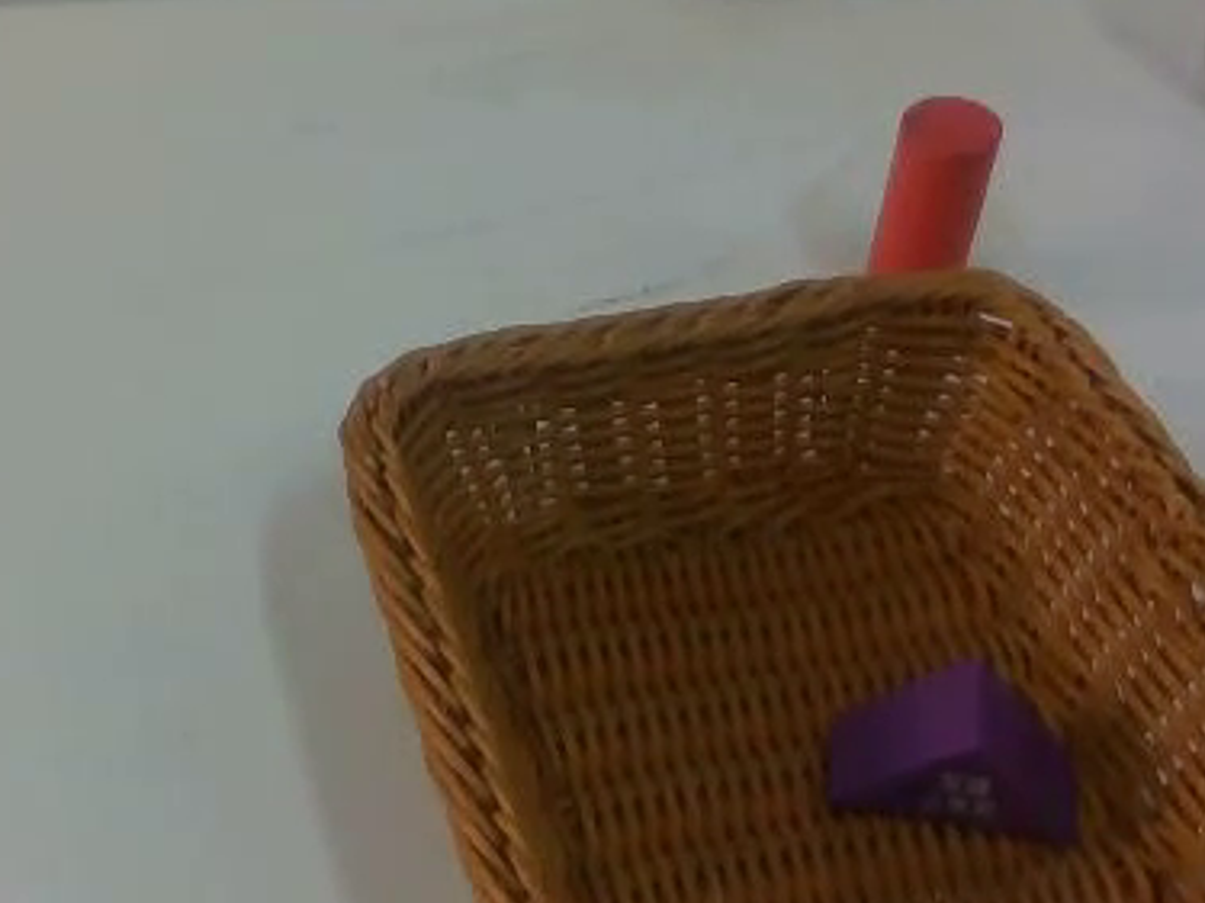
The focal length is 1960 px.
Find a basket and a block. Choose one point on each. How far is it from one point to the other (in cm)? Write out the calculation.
Basket: pixel (416, 602), depth ≈ 47.1 cm
Block: pixel (949, 753), depth ≈ 47.4 cm
Difference in the image plane ≈ 13.3 cm
Depth difference = 47.4 - 47.1 = 0.3 cm
Straight-line distance = √(difference in the image plane² + depth difference²) = √(13.3² + 0.3²) = 13.3 cm
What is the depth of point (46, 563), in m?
0.562
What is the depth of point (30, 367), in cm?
61.9
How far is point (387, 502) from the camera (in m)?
0.490
